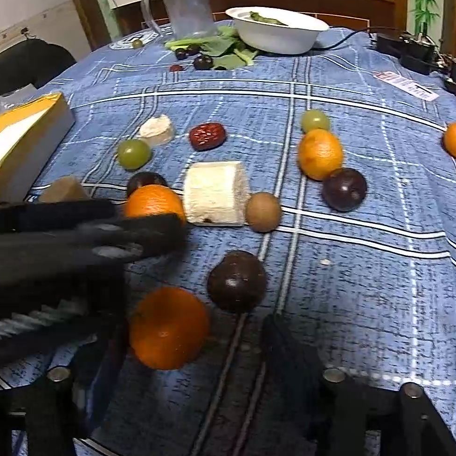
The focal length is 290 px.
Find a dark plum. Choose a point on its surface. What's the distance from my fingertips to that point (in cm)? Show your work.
Where the fingertips would meet: at (196, 322), depth ≈ 12.9 cm
Dark plum: at (237, 281), depth ≈ 12.2 cm
Forward = object depth - fingertip depth = 12.2 - 12.9 = -0.7 cm
Right of the fingertips ≈ 1.8 cm
Down from the fingertips ≈ -2.0 cm
Total distance = sqrt(forward^2 + right^2 + down^2) = sqrt((-0.7)^2 + 1.8^2 + (-2.0)^2) = 2.8 cm
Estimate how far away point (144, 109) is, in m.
0.28
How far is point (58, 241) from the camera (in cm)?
7.1
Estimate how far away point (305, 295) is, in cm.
13.0
